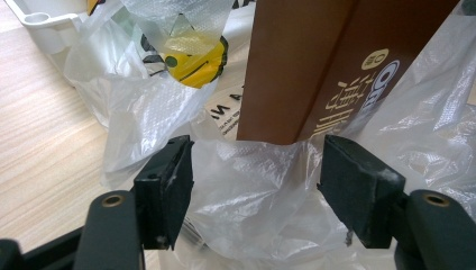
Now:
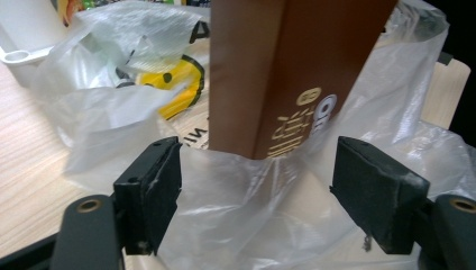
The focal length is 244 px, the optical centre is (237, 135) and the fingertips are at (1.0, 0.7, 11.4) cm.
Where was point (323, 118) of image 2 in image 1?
[380, 89]
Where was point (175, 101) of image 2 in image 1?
[197, 76]
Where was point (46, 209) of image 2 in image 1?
[68, 180]
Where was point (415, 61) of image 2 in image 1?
[467, 40]
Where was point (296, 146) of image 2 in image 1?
[345, 120]
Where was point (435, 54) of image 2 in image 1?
out of view
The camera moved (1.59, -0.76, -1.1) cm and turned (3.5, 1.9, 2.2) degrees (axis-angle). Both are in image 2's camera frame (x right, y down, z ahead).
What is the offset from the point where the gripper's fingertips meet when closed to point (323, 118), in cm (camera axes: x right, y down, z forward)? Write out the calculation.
In image 1: (380, 89)
Lens distortion: small
With the camera's turn undone = (380, 89) rotated by (-3.5, -1.9, -2.2) degrees = (366, 100)
Shift in x = 366 - 323 = 43 px
Pixels from centre = 366 - 237 = 129 px
Depth = (focal length · move right - pixels from centre · move ahead) / shift = (244 · 1.59 - 129 · (-1.1)) / 43 = (387.96 - (-141.9)) / 43 = 529.86 / 43 = 12.3 cm
Right of the camera = (x - centre x) · depth / focal length = (323 - 237) · 12.3 / 244 = 4.3 cm
Down from the camera = (y - centre y) · depth / focal length = (118 - 135) · 12.3 / 244 = -0.9 cm
From the fingertips = (right, down, depth) - fingertips = (4.3, -0.9, 12.3) - (1.0, 0.7, 11.4) = (3.3, -1.6, 0.9) cm
Would closing now pinch that exact spot? maybe
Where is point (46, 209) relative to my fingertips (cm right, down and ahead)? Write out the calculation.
In image 1: (68, 180)
Lens distortion: small
With the camera's turn undone = (68, 180) rotated by (-3.5, -1.9, -2.2) degrees = (55, 204)
Shift in x = 55 - 46 = 9 px, too small to triangulate
Depth ≈ 19.1 cm
Right of the camera ≈ -15.1 cm
Down from the camera ≈ 5.9 cm
From the fingertips = (right, down, depth) - fingertips = (-15.1, 5.9, 19.1) - (1.0, 0.7, 11.4) = (-16.1, 5.2, 7.7) cm
Would closing now pinch that exact spot? no
